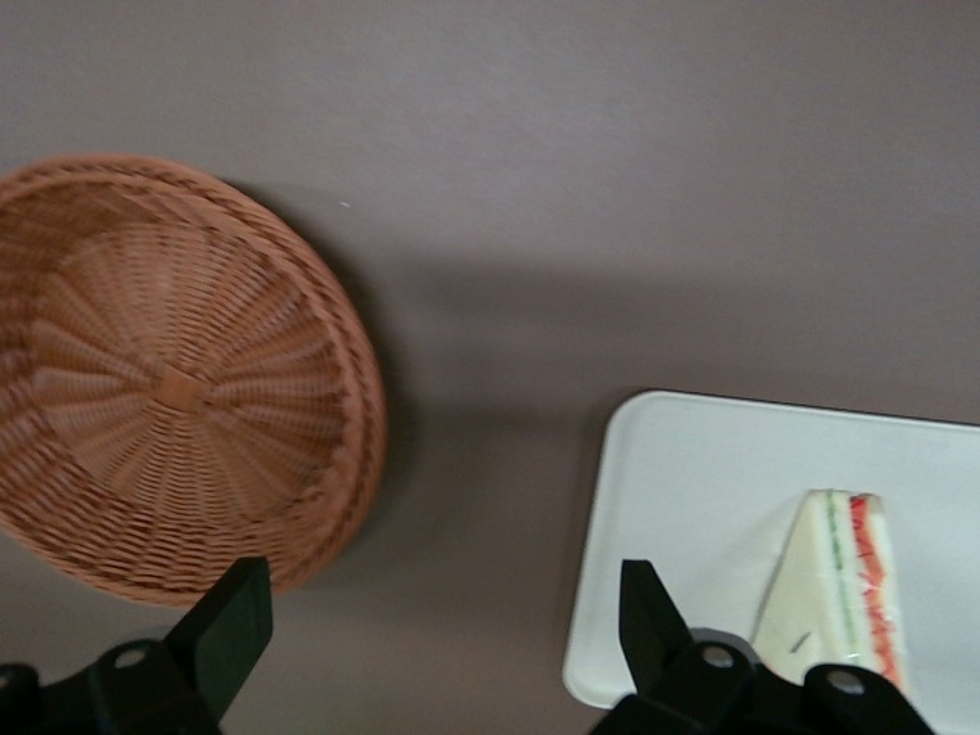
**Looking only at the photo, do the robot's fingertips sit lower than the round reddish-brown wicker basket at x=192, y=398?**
yes

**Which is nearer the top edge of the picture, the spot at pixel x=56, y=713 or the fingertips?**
the fingertips

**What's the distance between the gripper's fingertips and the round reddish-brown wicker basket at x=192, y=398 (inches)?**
roughly 12.2 in

